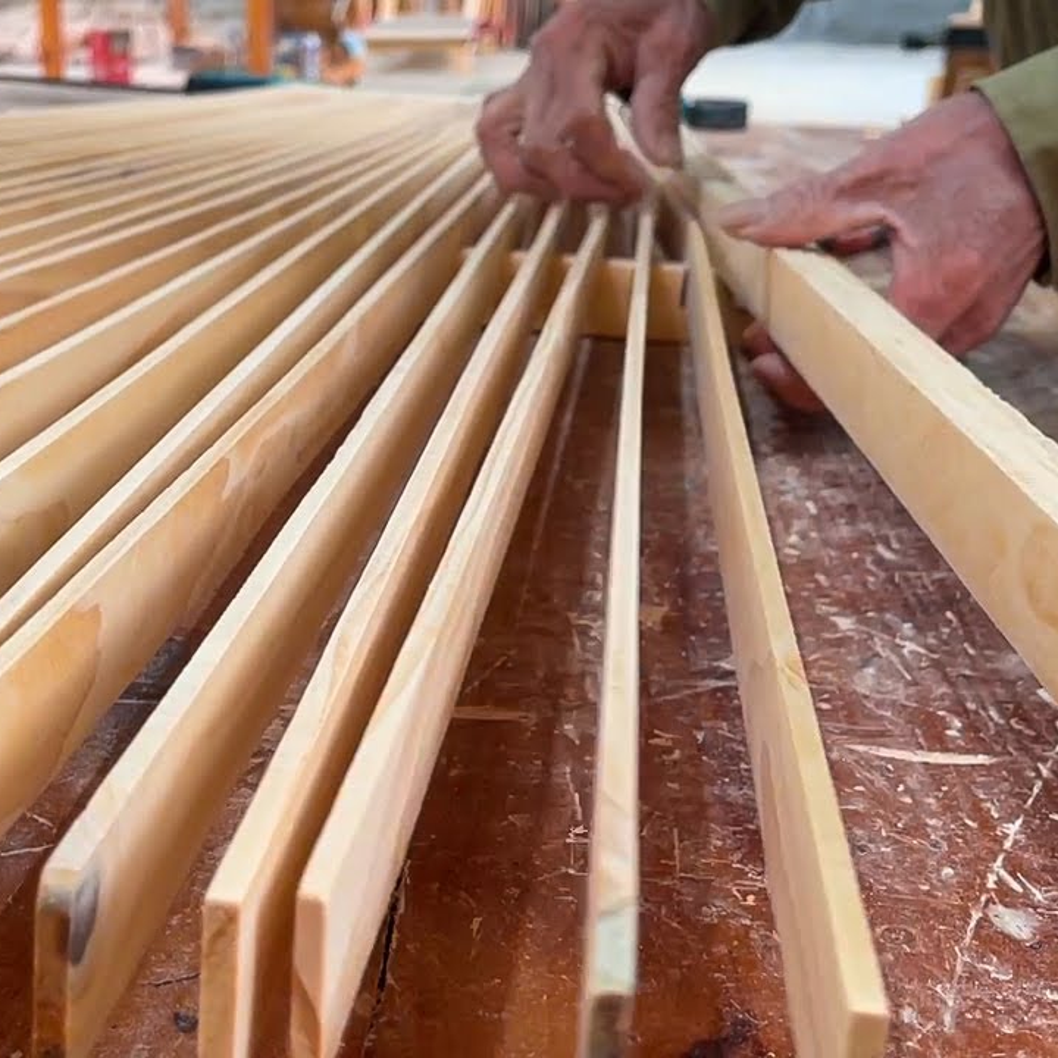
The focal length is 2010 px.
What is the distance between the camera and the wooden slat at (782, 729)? 24.4 in from the camera.
